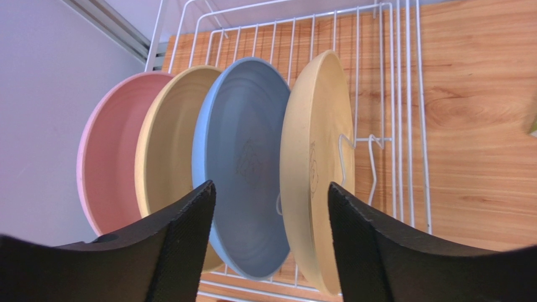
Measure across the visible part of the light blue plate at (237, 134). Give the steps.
True size ≈ 16.6 cm
Edge pixels: (240, 59), (240, 274)
Size in the image = 274 - 59 = 215 px
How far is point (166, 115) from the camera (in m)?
0.22
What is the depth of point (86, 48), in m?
0.43
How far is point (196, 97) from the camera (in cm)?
26.0
